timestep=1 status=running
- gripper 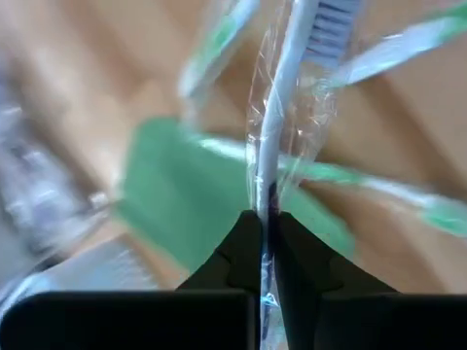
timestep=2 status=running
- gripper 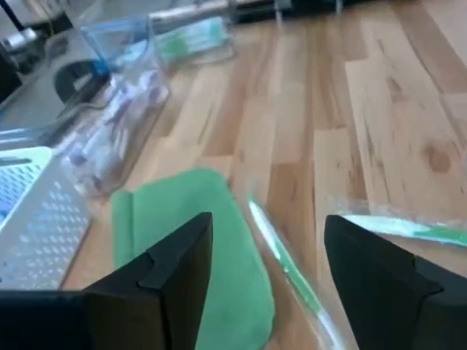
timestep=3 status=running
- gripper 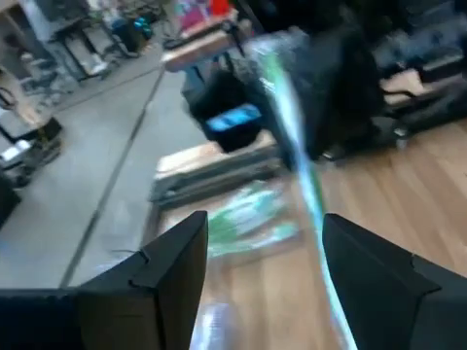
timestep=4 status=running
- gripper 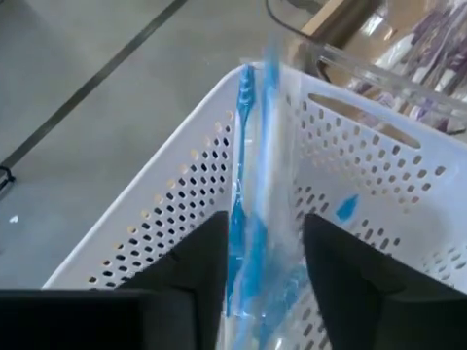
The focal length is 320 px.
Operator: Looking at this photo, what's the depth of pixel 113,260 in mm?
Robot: About 170 millimetres from the camera.
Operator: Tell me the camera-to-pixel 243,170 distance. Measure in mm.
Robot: Somewhere near 169 millimetres.
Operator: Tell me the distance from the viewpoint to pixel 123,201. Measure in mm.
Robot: Maybe 157 millimetres.
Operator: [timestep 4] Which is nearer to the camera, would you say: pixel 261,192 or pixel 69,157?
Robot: Pixel 261,192 is the nearer one.
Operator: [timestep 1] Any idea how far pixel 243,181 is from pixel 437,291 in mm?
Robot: Close to 147 millimetres.
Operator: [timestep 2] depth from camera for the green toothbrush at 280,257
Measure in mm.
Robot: It's about 246 millimetres away.
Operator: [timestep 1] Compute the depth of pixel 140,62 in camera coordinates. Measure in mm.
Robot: I'd say 248 millimetres.
